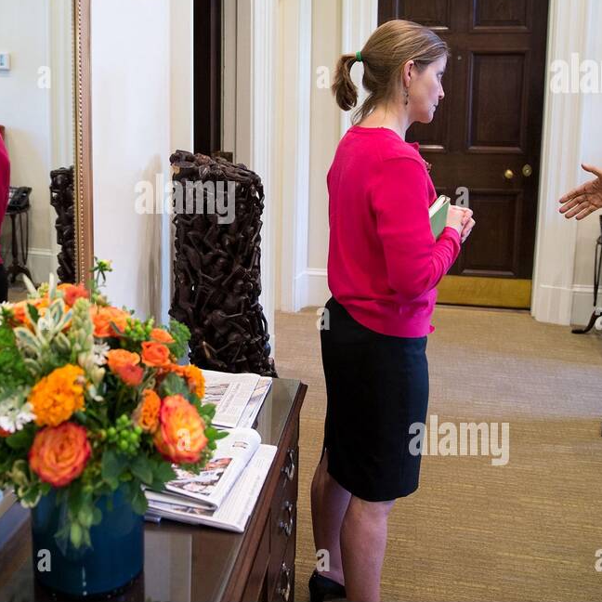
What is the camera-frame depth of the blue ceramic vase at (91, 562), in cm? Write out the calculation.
Opposite edges: (31, 544), (144, 544)
True span across the view ≈ 15.4 cm
Apparent span = 144 - 31 = 113 px
Focal length ≈ 860 px
Distance = focal length * true span / apparent span = 860 * 15.4 / 113 = 117.2 cm
